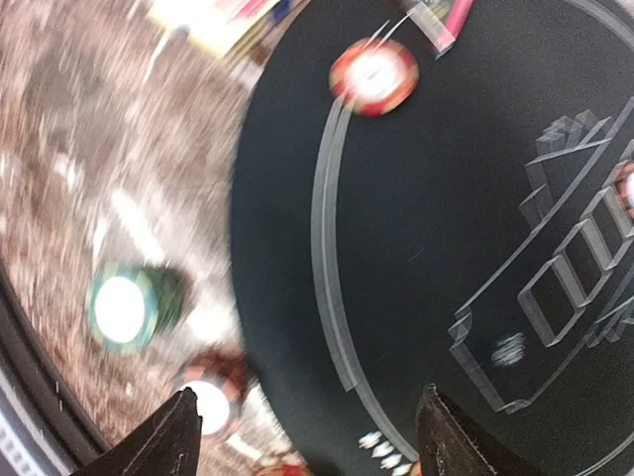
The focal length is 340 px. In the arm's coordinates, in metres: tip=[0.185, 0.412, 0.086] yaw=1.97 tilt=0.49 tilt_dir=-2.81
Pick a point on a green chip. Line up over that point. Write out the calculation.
Green chip: at (121, 307)
Going straight down, the gripper lands at: (305, 348)
Offset right in the picture: about -0.084 m
Offset up in the picture: about 0.023 m
Picture right, in the arm's axes = (cos(yaw), sin(yaw)) = (cos(1.97), sin(1.97)) = (-0.389, 0.921)
Picture up, in the arm's axes = (-sin(yaw), cos(yaw)) = (-0.921, -0.389)
Move = offset right * picture right + offset up * picture up = -0.084 * (-0.389, 0.921) + 0.023 * (-0.921, -0.389) = (0.011, -0.086) m
Target = tip + move = (0.185, 0.412) + (0.011, -0.086) = (0.196, 0.326) m
Distance to move = sqrt(0.011^2 + (-0.086)^2) = 0.087 m
Lined up already (within 0.02 m)? 0.087 >= 0.02, so no
